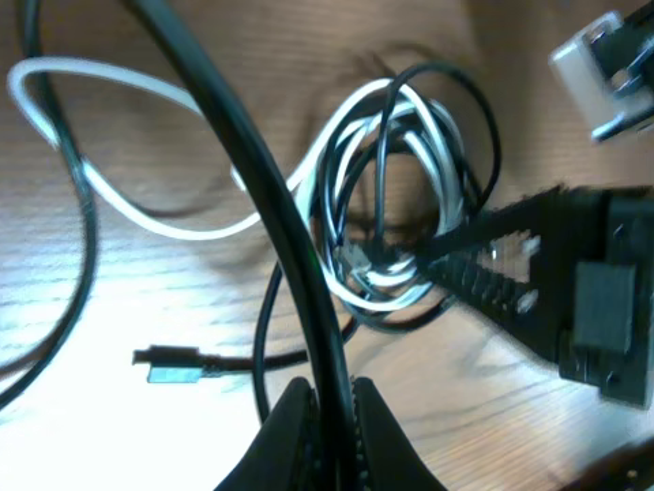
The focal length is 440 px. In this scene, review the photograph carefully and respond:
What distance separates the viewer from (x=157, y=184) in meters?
0.170

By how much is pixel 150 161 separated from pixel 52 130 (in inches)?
1.28

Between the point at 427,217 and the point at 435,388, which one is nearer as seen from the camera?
the point at 427,217

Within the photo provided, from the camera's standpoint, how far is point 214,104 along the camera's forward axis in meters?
0.065

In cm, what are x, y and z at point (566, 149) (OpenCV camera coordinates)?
(15.4, -6.2, 28.1)

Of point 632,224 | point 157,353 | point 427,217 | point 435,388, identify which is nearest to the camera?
point 632,224

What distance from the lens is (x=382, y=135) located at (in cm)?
20.0

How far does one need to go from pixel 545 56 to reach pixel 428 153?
0.107 meters

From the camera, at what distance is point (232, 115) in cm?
6.5

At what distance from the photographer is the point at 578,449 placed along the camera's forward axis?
36.4 cm

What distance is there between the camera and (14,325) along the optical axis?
15.7 centimetres

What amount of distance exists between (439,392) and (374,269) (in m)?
0.106

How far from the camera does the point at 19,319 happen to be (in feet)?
0.515

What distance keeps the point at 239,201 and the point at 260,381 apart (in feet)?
0.274

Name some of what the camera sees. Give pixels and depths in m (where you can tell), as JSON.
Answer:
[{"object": "white cable", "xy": [18, 82]}, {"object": "black cable", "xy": [251, 162]}, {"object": "small plug", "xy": [172, 364], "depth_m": 0.186}]

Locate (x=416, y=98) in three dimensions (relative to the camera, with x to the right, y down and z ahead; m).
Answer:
(0.042, -0.068, 0.206)

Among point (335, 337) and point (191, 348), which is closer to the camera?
point (335, 337)

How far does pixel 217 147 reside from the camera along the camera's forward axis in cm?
17.8
